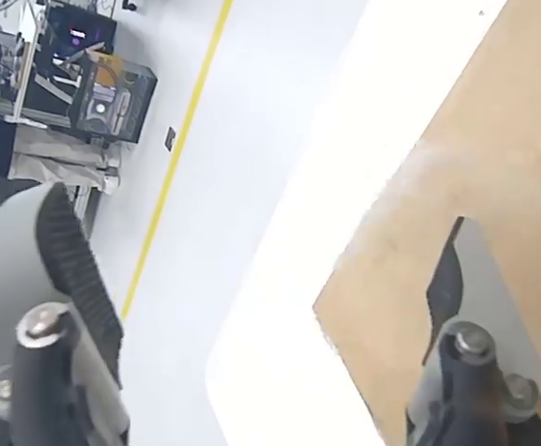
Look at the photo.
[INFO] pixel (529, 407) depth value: 0.3 ft
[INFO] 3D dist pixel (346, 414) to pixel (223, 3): 7.1 ft
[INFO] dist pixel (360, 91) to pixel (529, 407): 1.5 ft
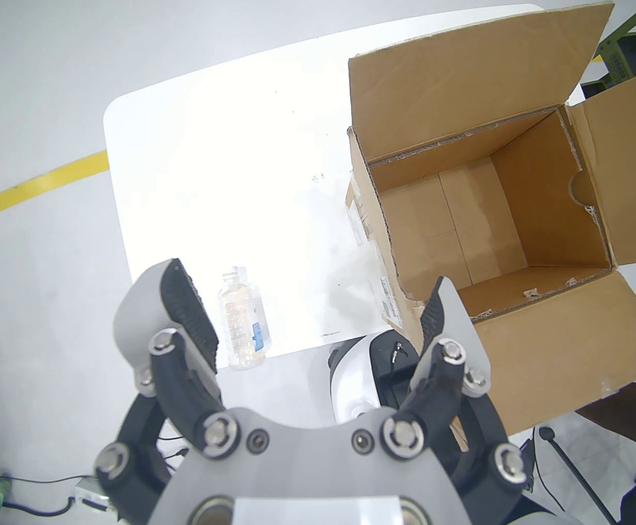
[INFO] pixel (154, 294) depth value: 0.3 ft
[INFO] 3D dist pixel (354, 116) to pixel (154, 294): 0.8 ft
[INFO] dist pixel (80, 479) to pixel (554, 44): 6.9 ft
